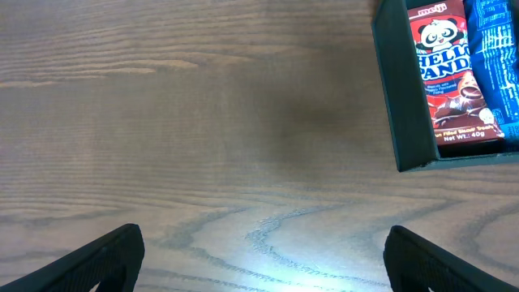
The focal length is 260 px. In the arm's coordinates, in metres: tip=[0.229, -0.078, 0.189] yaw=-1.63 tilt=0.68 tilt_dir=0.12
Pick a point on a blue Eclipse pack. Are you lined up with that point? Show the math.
Blue Eclipse pack: at (489, 13)
Where the gripper would land, going straight down: (287, 215)
Offset right in the image ≈ 0.183 m
Offset up in the image ≈ 0.176 m
Image right, in the arm's axes = (cos(yaw), sin(yaw)) = (cos(-1.63), sin(-1.63)) = (-0.059, -0.998)
Image up, in the arm's axes = (-sin(yaw), cos(yaw)) = (0.998, -0.059)
Move = offset right · image right + offset up · image up = 0.183 · (-0.059, -0.998) + 0.176 · (0.998, -0.059) = (0.165, -0.193) m
Goal = tip + move = (0.229, -0.078) + (0.165, -0.193) = (0.394, -0.271) m
Distance to move = √(0.165² + (-0.193)²) = 0.254 m
Lined up (within 0.02 m)? 0.254 ≥ 0.02, so no
